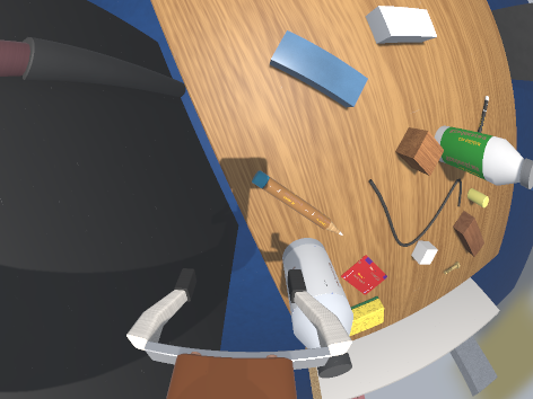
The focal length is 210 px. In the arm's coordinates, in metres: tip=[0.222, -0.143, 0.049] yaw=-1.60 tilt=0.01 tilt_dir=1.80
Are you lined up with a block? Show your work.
Block: pixel (319, 69)
Going straight down, the gripper lands at: (248, 203)
Error right in the image ≈ 0.075 m
Error up in the image ≈ 0.156 m
Image right, in the arm's axes = (cos(yaw), sin(yaw)) = (cos(-1.60), sin(-1.60)) = (-0.029, -1.000)
Image up, in the arm's axes = (-sin(yaw), cos(yaw)) = (1.000, -0.029)
Move = error right * image right + error up * image up = 0.075 * (-0.029, -1.000) + 0.156 * (1.000, -0.029) = (0.154, -0.080) m
Goal = tip + move = (0.222, -0.143) + (0.154, -0.080) = (0.376, -0.223) m
Length of the move = sqrt(0.154^2 + (-0.080)^2) = 0.174 m
Lined up (within 0.02 m)? 0.174 >= 0.02, so no
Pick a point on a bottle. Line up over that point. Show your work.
Bottle: pixel (324, 291)
Going straight down, the gripper lands at: (248, 203)
Error right in the image ≈ 0.077 m
Error up in the image ≈ -0.052 m
Image right, in the arm's axes = (cos(yaw), sin(yaw)) = (cos(-1.60), sin(-1.60)) = (-0.029, -1.000)
Image up, in the arm's axes = (-sin(yaw), cos(yaw)) = (1.000, -0.029)
Move = error right * image right + error up * image up = 0.077 * (-0.029, -1.000) + (-0.052) * (1.000, -0.029) = (-0.054, -0.075) m
Goal = tip + move = (0.222, -0.143) + (-0.054, -0.075) = (0.168, -0.218) m
Length of the move = sqrt((-0.054)^2 + (-0.075)^2) = 0.092 m
Lined up already (within 0.02 m)? 0.092 >= 0.02, so no
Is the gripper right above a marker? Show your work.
Marker: pixel (294, 202)
Going straight down, the gripper lands at: (248, 203)
Error right in the image ≈ 0.054 m
Error up in the image ≈ 0.008 m
Image right, in the arm's axes = (cos(yaw), sin(yaw)) = (cos(-1.60), sin(-1.60)) = (-0.029, -1.000)
Image up, in the arm's axes = (-sin(yaw), cos(yaw)) = (1.000, -0.029)
Move = error right * image right + error up * image up = 0.054 * (-0.029, -1.000) + 0.008 * (1.000, -0.029) = (0.006, -0.054) m
Goal = tip + move = (0.222, -0.143) + (0.006, -0.054) = (0.228, -0.197) m
Length of the move = sqrt(0.006^2 + (-0.054)^2) = 0.054 m
Lined up (within 0.02 m)? 0.054 >= 0.02, so no
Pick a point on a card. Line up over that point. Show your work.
Card: pixel (364, 275)
Going straight down, the gripper lands at: (248, 203)
Error right in the image ≈ 0.189 m
Error up in the image ≈ -0.133 m
Image right, in the arm's axes = (cos(yaw), sin(yaw)) = (cos(-1.60), sin(-1.60)) = (-0.029, -1.000)
Image up, in the arm's axes = (-sin(yaw), cos(yaw)) = (1.000, -0.029)
Move = error right * image right + error up * image up = 0.189 * (-0.029, -1.000) + (-0.133) * (1.000, -0.029) = (-0.138, -0.185) m
Goal = tip + move = (0.222, -0.143) + (-0.138, -0.185) = (0.084, -0.328) m
Length of the move = sqrt((-0.138)^2 + (-0.185)^2) = 0.231 m
Lined up already (within 0.02 m)? 0.231 >= 0.02, so no
